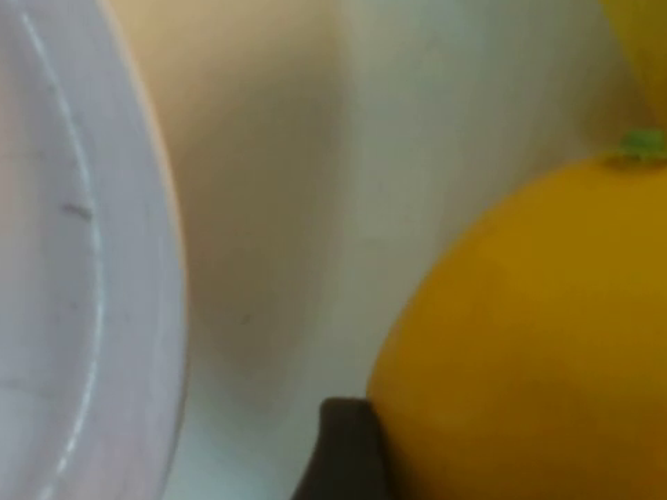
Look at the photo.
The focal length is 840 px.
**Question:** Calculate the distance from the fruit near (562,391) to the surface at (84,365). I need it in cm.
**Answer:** 7.3 centimetres

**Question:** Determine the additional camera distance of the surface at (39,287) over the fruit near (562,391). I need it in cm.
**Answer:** 3.9 centimetres

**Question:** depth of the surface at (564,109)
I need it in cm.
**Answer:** 12.5 centimetres

